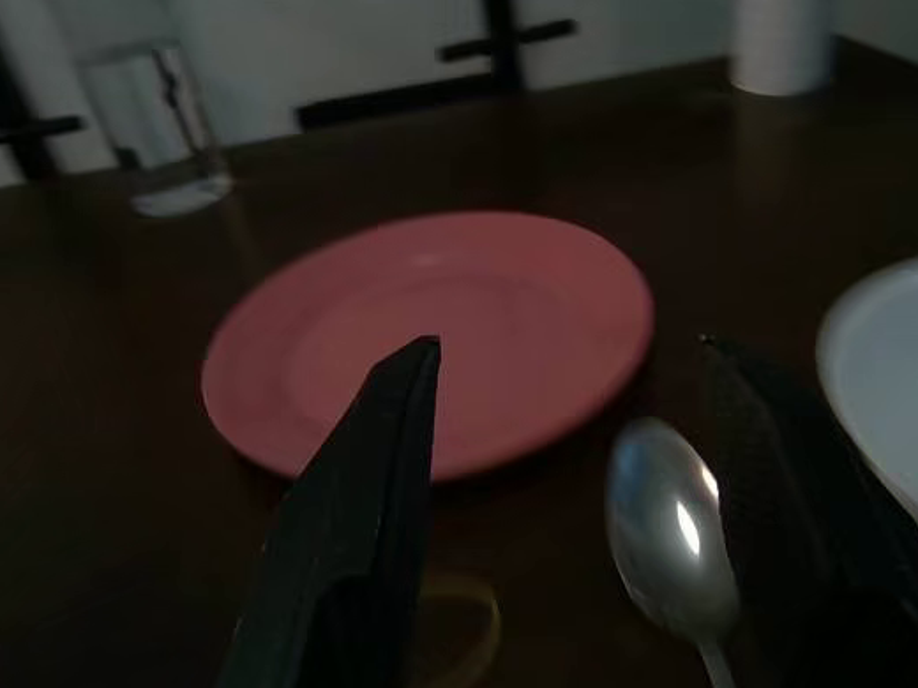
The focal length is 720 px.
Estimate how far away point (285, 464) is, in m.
0.261
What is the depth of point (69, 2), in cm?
47.2
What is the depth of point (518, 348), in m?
0.322
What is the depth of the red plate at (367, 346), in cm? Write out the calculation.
Physical span ≈ 19.8 cm
Edge pixels: (210, 346), (647, 346)
Span in the image = 647 - 210 = 437 px
Distance = focal length * physical span / span in the image = 720 * 19.8 / 437 = 32.6 cm
